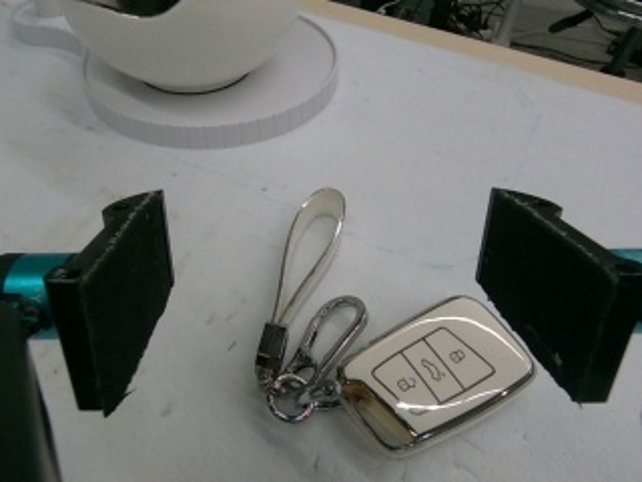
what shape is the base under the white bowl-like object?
It's a flat round disc.

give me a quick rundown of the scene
A car key fob with a metal clip and a loop strap is lying on a white tabletop, between the two gripper fingers. Behind it, a white rounded object sits on a round base. There are some cables and dark clutter past the table edge.

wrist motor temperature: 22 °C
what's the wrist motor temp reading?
The wrist motor is reading 22 °C.

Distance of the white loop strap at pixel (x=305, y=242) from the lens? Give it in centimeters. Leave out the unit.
20.7

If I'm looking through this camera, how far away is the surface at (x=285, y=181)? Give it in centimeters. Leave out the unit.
23.2

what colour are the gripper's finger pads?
The finger pads are black.

